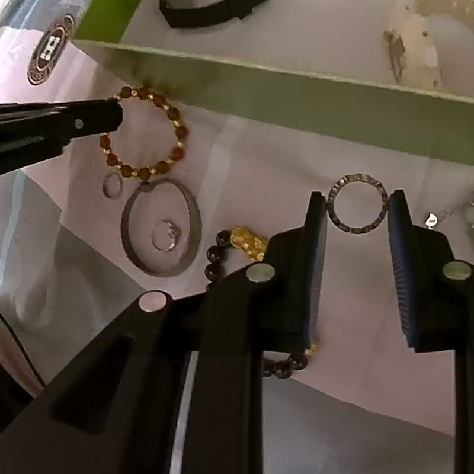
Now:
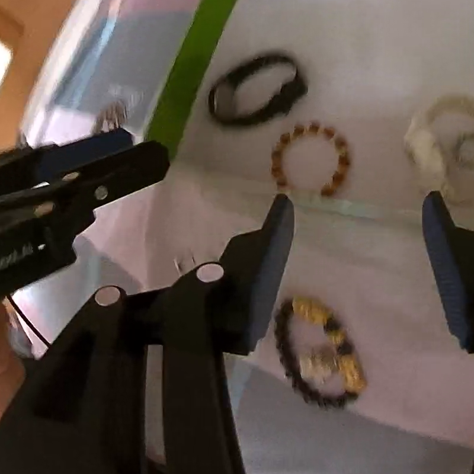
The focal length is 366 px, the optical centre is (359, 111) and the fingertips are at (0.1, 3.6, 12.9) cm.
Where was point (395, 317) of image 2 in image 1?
[360, 259]
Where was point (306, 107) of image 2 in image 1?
[272, 11]
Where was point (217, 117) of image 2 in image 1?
[167, 13]
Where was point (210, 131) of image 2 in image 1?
[159, 30]
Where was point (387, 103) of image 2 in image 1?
[366, 12]
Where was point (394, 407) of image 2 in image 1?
[351, 379]
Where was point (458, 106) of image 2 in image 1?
[451, 9]
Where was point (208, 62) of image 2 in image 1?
out of view
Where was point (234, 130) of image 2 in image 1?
[188, 31]
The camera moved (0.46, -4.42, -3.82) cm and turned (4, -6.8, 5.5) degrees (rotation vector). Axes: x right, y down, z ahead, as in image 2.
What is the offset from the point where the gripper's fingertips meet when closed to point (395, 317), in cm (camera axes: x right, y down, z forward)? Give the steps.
Same point in image 1: (360, 259)
Lens distortion: too large to triangulate
Estimated depth ≈ 18.9 cm
Right of the camera ≈ 2.1 cm
Down from the camera ≈ 12.1 cm
Offset = (right, down, depth) - fingertips = (2.1, 12.1, 18.9) - (0.1, 3.6, 12.9) = (2.0, 8.5, 6.0) cm
Between the fingers? no
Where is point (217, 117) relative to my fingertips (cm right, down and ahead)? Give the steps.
Same point in image 1: (167, 13)
Lens distortion: too large to triangulate
Estimated depth ≈ 26.0 cm
Right of the camera ≈ -10.7 cm
Down from the camera ≈ 0.5 cm
Offset = (right, down, depth) - fingertips = (-10.7, 0.5, 26.0) - (0.1, 3.6, 12.9) = (-10.8, -3.1, 13.1) cm
Between the fingers? no
